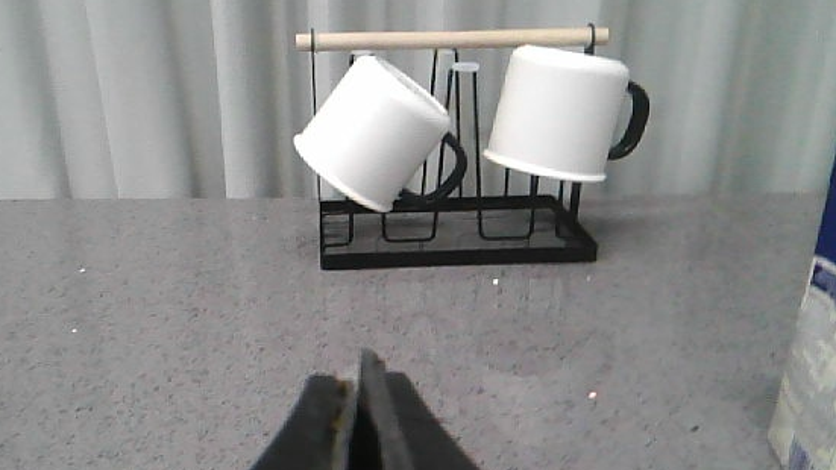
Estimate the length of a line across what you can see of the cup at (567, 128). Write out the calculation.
True size ≈ 8.6 cm
Opposite edges: (554, 176), (589, 55)
Apparent size = √((589 - 554)² + (176 - 55)²) = 126 px
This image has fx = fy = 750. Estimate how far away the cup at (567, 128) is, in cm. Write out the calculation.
Depth = focal length · true size / apparent size = 750 · 8.6 / 126 = 51.2 cm
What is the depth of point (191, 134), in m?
0.764
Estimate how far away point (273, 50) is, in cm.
73.3
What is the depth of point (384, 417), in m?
0.097
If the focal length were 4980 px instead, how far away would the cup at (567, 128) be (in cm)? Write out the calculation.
Depth = focal length · true size / apparent size = 4980 · 8.6 / 126 = 339.9 cm
